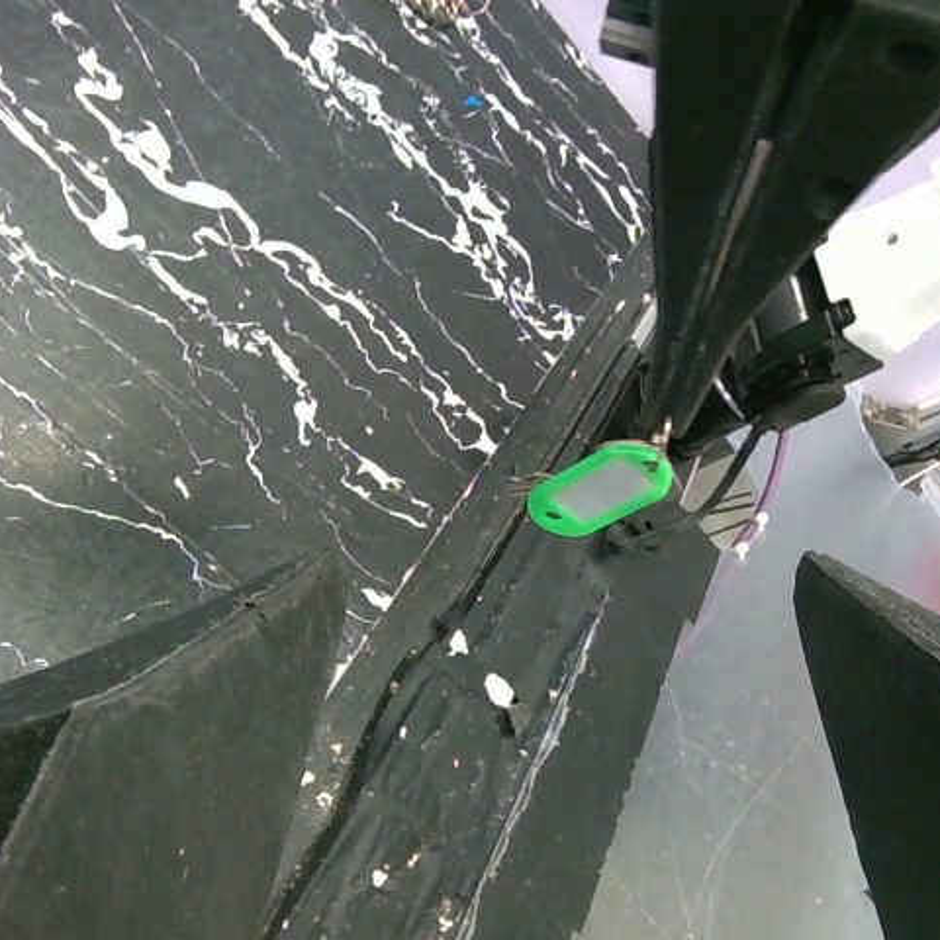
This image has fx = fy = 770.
Is the tiny light-green key further left than the gripper is? (yes/no)
No.

Would the hand remain short of the tiny light-green key following a 2 cm forward move along its axis? (yes/no)
Yes.

